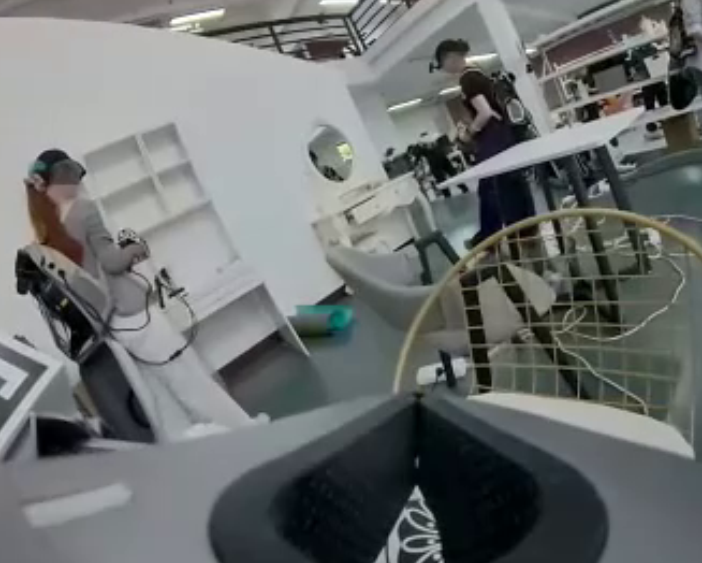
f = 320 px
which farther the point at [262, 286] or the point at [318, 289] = point at [318, 289]
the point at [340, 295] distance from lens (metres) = 2.85
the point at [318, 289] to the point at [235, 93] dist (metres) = 1.73
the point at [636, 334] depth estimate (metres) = 0.87
